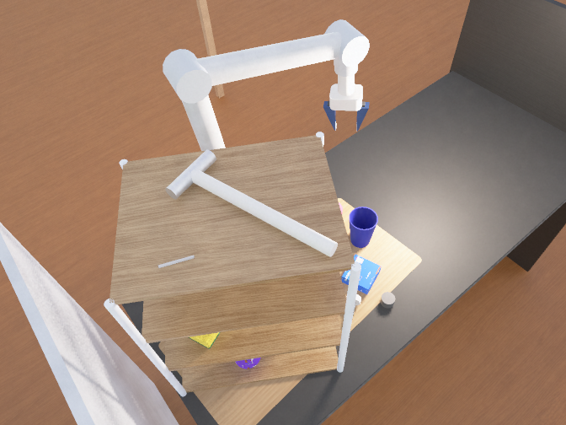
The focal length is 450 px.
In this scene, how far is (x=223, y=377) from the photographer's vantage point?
1098mm

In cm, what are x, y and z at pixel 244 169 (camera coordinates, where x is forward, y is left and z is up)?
(83.8, 7.2, 8.0)

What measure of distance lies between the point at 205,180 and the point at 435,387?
1.422 meters

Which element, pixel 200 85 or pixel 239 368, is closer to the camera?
pixel 200 85

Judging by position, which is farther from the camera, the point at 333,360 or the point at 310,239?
the point at 333,360

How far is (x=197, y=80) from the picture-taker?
33.09 inches

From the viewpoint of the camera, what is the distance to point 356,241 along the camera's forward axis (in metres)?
1.282

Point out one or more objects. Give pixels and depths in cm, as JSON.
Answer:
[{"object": "cup", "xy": [363, 222], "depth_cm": 130.3}, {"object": "hammer", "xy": [247, 203], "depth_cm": 75.9}, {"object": "cylinder", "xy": [387, 299], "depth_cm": 118.3}, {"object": "box", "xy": [366, 274], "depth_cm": 122.3}]

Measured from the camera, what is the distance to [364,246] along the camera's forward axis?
1.305 meters

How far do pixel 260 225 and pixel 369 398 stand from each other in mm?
1270

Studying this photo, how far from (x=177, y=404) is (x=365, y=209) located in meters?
1.125

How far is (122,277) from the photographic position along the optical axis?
71.4cm

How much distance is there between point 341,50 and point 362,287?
60.4 cm

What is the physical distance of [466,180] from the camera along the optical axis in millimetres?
1438

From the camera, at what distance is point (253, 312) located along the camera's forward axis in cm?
84.3

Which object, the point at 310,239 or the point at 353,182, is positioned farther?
the point at 353,182

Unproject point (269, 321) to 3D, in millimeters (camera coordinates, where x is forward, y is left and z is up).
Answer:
(830, 26, -201)

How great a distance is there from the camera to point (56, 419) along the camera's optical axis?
5.774 ft
